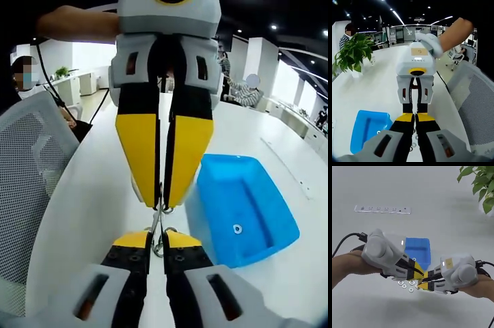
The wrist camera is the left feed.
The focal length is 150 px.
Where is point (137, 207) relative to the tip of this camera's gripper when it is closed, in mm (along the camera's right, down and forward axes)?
(-37, -2, 68)

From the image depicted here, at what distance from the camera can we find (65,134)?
0.868ft

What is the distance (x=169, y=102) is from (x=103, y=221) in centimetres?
56.1

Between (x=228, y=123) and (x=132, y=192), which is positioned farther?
(x=228, y=123)

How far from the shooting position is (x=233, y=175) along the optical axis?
0.805 ft

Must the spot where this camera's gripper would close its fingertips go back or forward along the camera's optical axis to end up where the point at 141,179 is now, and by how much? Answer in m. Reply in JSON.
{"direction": "back", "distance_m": 0.048}

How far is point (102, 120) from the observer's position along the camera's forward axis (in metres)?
0.406

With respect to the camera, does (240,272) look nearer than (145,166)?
No

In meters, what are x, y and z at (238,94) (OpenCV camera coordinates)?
(1.222, -1.126, 1.923)

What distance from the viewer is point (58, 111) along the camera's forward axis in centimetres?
24.1

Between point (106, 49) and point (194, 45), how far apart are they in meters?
4.702

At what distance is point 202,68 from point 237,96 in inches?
95.80

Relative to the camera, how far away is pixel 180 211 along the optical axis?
195 mm

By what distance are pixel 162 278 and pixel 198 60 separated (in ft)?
0.660

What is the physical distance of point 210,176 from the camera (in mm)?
183

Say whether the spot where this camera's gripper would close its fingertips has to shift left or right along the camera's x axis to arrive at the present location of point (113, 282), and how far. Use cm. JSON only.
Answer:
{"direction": "left", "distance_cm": 2.0}

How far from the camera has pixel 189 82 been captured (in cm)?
7.5

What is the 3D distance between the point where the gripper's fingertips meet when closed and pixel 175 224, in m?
0.059

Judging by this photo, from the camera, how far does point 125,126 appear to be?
0.070 metres

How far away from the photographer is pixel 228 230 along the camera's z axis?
0.128 metres

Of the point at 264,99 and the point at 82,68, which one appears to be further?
the point at 82,68

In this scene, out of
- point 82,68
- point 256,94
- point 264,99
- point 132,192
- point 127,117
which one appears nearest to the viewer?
point 127,117

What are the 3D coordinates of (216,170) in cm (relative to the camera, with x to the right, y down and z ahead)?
(8.8, 1.1, 23.3)

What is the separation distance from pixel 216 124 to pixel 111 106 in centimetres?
39.5

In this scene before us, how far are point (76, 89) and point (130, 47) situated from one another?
3.616 meters

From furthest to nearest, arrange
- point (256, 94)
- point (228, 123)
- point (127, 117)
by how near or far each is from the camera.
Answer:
point (256, 94) > point (228, 123) > point (127, 117)

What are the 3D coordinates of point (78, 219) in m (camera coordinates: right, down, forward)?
(-0.117, 0.076, 0.162)
